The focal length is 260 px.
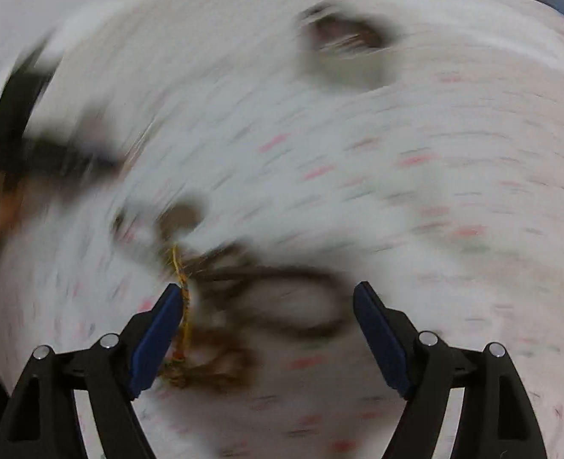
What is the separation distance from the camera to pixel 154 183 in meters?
0.195

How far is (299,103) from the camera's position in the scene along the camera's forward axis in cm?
20.9

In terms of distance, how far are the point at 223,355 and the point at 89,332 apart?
108 millimetres

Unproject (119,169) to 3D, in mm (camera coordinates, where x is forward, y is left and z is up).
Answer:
(212, 156, 57)

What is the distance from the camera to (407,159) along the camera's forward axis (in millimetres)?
170

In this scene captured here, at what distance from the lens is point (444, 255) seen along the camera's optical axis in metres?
0.138

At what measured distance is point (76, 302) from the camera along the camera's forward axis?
154mm

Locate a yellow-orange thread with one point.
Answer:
(183, 314)

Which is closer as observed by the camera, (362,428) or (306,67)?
(362,428)

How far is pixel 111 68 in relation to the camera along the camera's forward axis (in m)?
0.300

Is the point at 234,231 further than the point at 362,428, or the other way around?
the point at 234,231

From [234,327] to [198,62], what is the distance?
296 millimetres

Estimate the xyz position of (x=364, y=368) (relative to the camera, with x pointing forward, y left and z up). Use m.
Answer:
(0.120, -0.044, -0.073)

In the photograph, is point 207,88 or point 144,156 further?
point 207,88

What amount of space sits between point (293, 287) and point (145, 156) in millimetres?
177

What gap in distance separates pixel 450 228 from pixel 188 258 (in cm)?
17.1

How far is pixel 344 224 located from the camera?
0.517 feet

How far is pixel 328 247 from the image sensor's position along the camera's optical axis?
152mm
